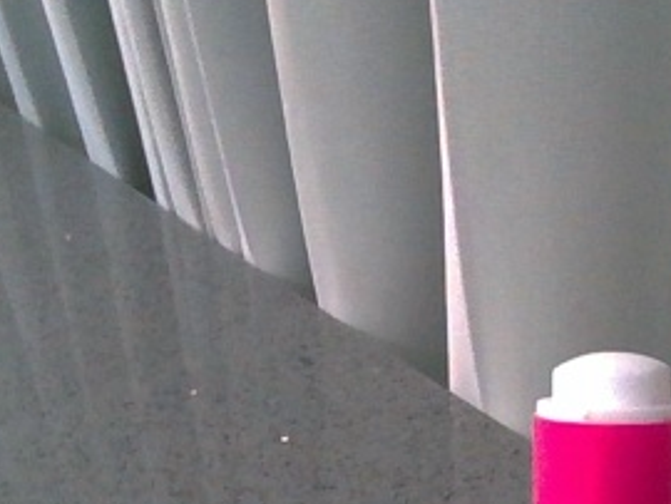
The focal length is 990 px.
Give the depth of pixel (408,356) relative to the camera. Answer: ~0.591 metres
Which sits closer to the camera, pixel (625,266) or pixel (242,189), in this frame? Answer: pixel (625,266)
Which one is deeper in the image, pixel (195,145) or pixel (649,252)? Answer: pixel (195,145)
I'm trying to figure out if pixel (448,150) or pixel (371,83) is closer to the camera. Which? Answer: pixel (448,150)
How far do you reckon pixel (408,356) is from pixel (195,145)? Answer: ~0.190 metres
